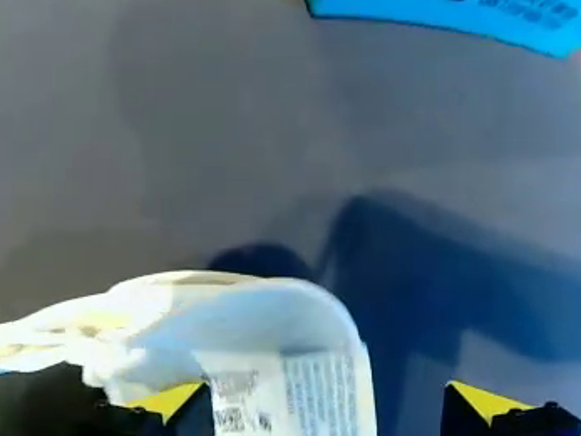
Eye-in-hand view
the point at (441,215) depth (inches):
10
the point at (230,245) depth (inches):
8
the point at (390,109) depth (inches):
10
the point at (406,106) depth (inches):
10
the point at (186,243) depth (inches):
8
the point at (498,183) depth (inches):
10
